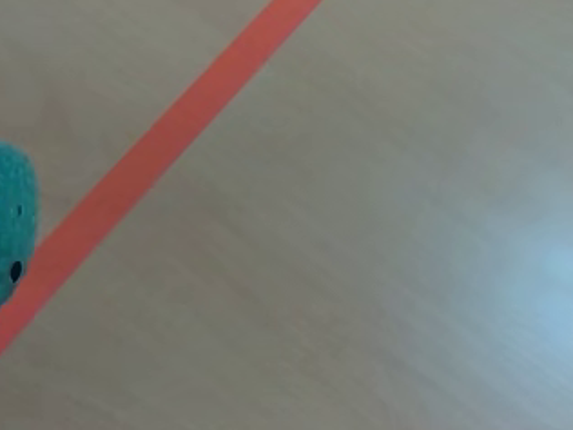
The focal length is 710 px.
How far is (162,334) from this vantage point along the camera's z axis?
308 mm

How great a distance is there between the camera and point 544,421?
27.8cm

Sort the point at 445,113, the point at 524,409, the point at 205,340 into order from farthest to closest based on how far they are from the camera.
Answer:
1. the point at 445,113
2. the point at 205,340
3. the point at 524,409

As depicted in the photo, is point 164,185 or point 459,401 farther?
point 164,185

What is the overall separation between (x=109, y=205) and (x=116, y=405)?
3.38 inches

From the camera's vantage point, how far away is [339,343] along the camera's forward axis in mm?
299

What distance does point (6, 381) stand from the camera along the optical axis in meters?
0.308

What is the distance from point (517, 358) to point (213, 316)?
0.128m

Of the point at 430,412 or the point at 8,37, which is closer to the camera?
the point at 430,412

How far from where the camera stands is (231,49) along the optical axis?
1.160 feet

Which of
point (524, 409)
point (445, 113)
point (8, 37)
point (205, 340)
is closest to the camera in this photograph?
point (524, 409)

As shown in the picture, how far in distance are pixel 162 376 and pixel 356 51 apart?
0.569 feet

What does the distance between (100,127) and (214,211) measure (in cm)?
7.0

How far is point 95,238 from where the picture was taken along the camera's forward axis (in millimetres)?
326

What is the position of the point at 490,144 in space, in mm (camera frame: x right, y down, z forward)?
(95, -33, 323)

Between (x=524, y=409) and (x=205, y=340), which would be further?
(x=205, y=340)

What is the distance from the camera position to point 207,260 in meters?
0.317

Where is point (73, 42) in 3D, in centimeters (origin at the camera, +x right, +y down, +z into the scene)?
(-10.4, -8.6, 36.3)

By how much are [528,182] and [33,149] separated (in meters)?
0.228

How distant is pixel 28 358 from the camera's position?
1.017ft

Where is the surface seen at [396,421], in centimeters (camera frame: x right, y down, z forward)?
(4.4, 8.2, 28.5)

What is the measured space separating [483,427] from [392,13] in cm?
20.2

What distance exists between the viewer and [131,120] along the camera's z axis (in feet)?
1.130
